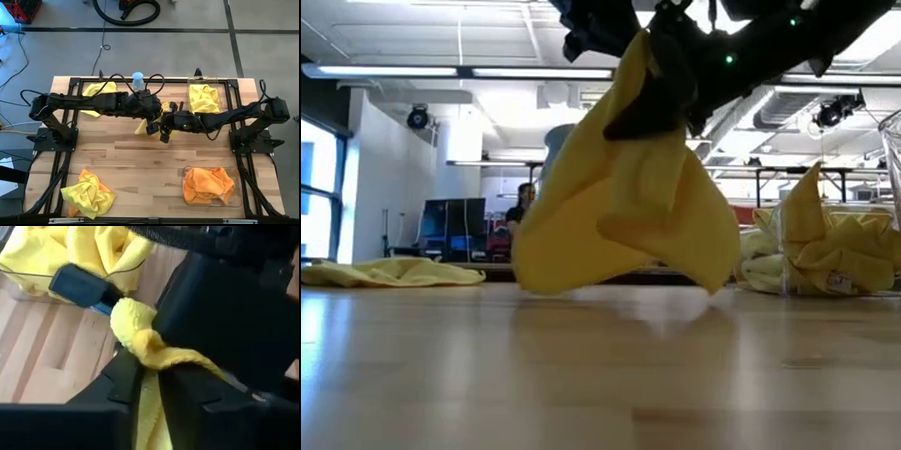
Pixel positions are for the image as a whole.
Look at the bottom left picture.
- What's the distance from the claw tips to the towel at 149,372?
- About 1.5 centimeters
